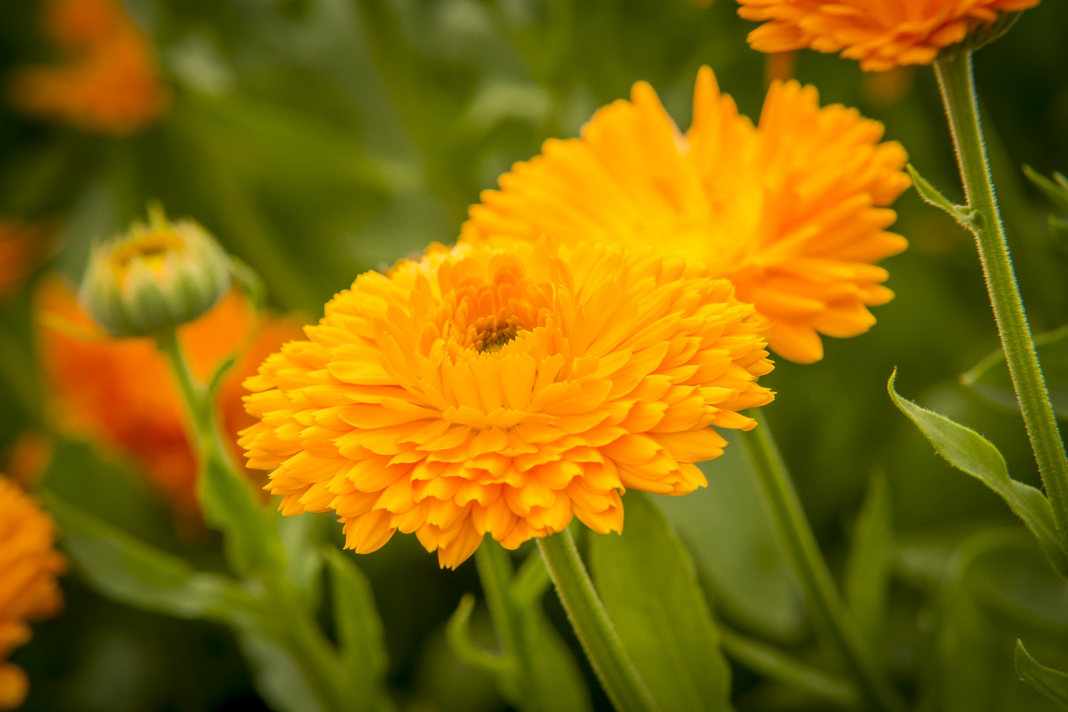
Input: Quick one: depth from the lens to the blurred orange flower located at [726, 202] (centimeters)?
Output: approximately 16.6 cm
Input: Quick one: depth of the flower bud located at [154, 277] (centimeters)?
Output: approximately 17.4 cm
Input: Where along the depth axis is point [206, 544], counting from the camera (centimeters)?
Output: approximately 25.5 cm
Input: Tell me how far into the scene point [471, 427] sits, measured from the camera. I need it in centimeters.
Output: approximately 13.4 cm
